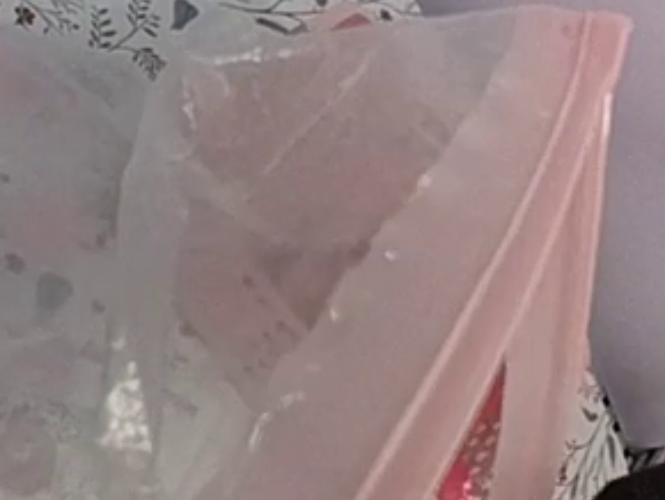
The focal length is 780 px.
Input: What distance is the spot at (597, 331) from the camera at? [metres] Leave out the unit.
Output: 0.750
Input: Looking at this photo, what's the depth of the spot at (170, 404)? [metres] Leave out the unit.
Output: 0.382
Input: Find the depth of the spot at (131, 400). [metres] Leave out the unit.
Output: 0.373
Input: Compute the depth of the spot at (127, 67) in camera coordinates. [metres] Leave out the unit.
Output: 0.452
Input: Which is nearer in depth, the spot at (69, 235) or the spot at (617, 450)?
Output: spot at (69, 235)
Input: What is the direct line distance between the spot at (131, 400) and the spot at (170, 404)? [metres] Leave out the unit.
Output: 0.020
